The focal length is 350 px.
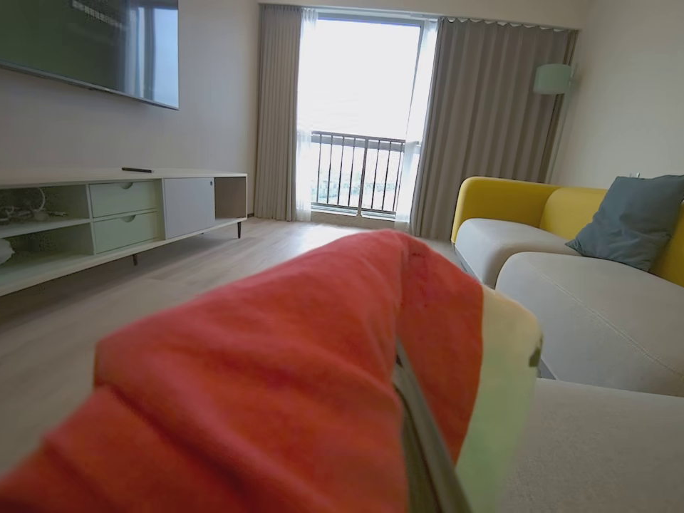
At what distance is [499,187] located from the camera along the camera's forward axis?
258.6cm

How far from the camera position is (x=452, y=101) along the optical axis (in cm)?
322.9

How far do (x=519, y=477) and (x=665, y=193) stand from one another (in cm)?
151.2

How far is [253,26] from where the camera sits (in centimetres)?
319.1

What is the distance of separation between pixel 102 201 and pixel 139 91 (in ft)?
2.568

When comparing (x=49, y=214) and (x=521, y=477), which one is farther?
(x=49, y=214)

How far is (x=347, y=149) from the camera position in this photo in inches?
143.39

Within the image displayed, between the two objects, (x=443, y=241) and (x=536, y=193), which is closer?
(x=536, y=193)

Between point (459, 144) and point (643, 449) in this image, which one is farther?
point (459, 144)

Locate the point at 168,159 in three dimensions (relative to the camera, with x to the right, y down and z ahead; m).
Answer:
(-1.102, -0.614, 2.288)

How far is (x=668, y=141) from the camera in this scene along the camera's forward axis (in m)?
1.746

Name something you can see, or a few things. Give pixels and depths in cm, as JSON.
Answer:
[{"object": "low TV cabinet", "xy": [80, 213], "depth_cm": 138.2}]

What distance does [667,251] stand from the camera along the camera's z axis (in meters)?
1.288

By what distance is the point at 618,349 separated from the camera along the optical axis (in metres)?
0.746

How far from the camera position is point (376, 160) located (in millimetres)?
3619

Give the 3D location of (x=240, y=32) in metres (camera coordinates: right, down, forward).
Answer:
(-0.853, -1.891, 2.984)

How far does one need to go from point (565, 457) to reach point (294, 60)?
12.004 feet

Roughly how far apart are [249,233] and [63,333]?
1.733 metres
